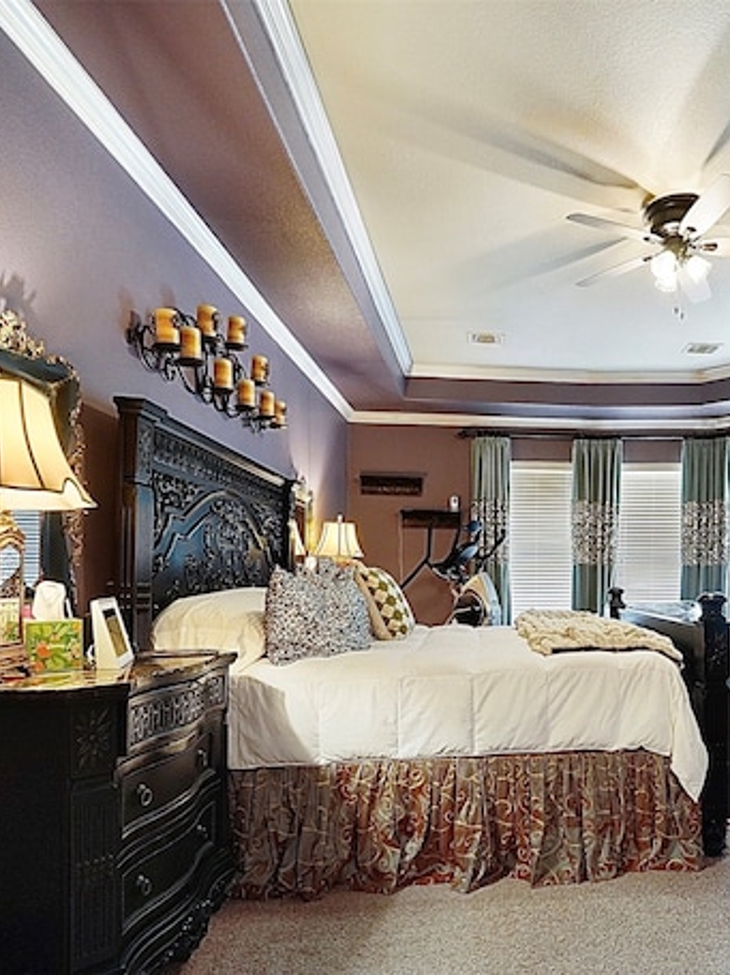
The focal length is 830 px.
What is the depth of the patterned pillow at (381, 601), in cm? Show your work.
Endpoints: (375, 566), (398, 639)
Physical size ≈ 36.1 cm
Size in the image = √((398 - 375)² + (639 - 566)²) = 77 px
Depth = focal length · physical size / size in the image = 830 · 36.1 / 77 = 389.1 cm
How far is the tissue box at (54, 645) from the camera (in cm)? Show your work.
Endpoints: (24, 645), (83, 645)
Physical size ≈ 14.3 cm
Size in the image = 83 - 24 = 59 px
Depth = focal length · physical size / size in the image = 830 · 14.3 / 59 = 201.2 cm
